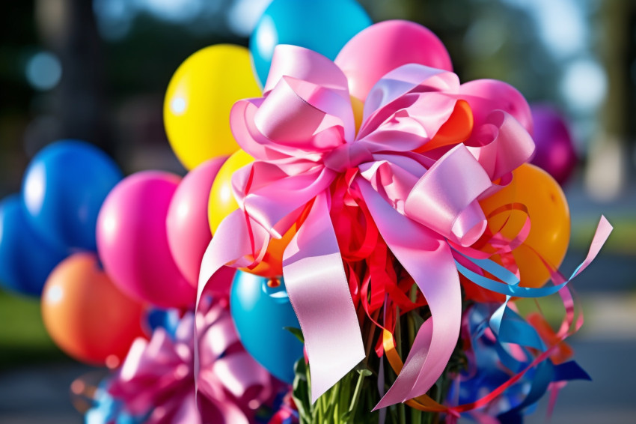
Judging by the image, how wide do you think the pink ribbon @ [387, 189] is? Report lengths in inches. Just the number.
12.5
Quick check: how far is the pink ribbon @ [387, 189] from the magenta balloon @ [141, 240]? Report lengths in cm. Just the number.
36.7
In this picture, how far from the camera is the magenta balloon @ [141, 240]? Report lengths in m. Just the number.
1.215
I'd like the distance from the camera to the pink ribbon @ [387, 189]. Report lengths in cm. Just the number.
97.1
